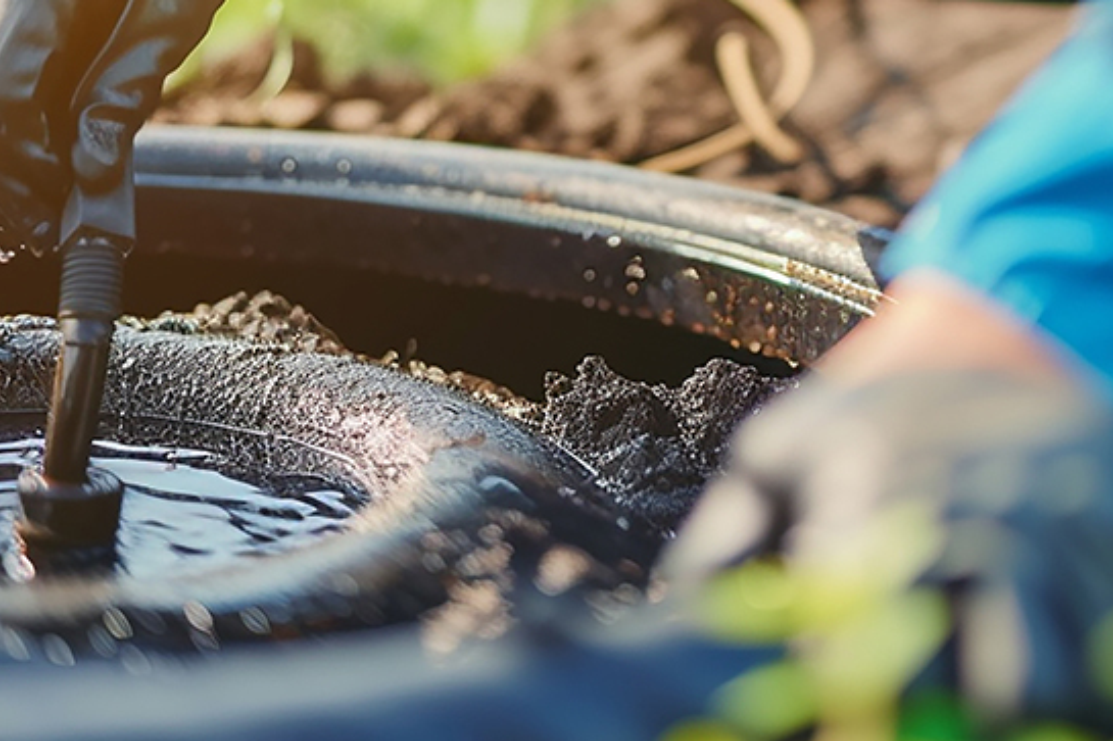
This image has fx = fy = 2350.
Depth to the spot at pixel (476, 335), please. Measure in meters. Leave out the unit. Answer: 1.102
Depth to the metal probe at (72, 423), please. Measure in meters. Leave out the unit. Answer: 0.775
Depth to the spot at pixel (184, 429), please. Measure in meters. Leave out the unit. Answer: 0.937
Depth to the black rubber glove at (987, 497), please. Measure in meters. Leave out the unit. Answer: 0.548
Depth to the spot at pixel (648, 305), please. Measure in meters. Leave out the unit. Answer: 1.089
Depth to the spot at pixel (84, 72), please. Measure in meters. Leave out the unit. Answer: 0.738
